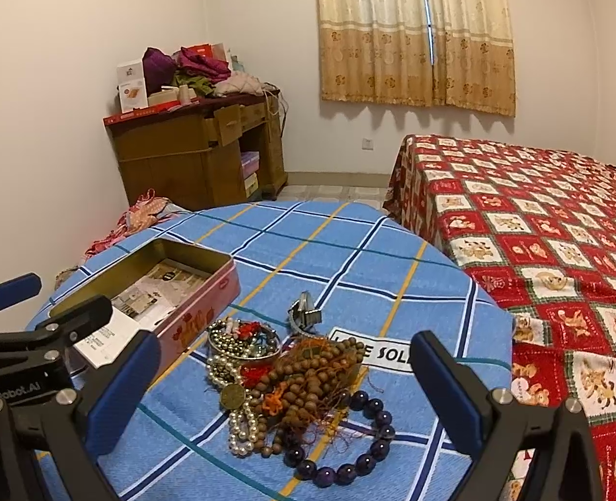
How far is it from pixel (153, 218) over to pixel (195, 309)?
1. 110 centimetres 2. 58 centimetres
1.
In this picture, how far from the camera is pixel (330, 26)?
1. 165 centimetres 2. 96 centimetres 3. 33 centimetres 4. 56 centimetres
1.
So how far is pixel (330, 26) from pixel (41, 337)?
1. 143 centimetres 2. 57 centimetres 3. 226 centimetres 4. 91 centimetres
3.
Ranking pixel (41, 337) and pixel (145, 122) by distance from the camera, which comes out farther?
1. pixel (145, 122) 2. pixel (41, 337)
1.
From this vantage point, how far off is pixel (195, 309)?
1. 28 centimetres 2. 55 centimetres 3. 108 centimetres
1.
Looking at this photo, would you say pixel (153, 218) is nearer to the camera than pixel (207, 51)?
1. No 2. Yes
2.
